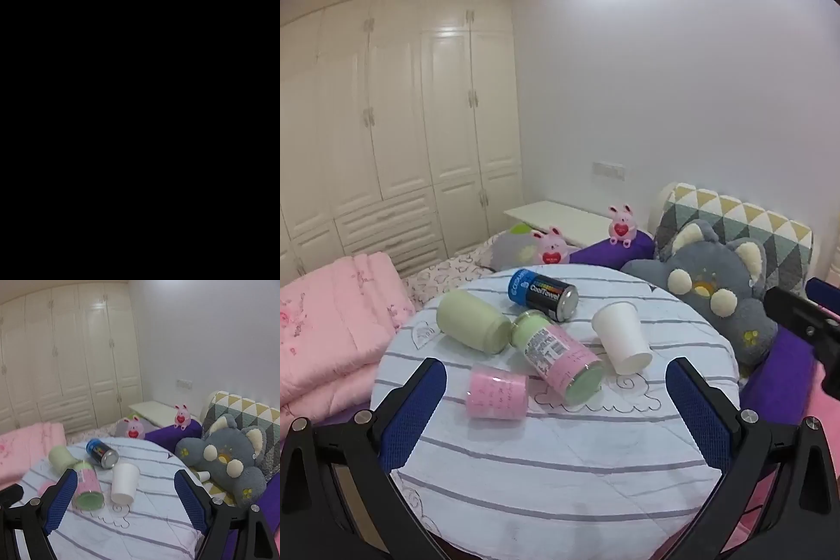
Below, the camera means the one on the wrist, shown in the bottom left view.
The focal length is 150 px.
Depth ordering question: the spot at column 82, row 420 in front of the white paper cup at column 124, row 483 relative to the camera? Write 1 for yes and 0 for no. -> 0
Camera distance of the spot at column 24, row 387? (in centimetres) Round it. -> 147 centimetres
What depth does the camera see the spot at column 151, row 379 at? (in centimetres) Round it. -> 191 centimetres
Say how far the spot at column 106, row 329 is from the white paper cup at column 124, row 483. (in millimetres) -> 2046 millimetres
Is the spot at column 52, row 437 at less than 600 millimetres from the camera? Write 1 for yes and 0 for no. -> 0
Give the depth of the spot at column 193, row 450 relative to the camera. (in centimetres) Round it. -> 79 centimetres
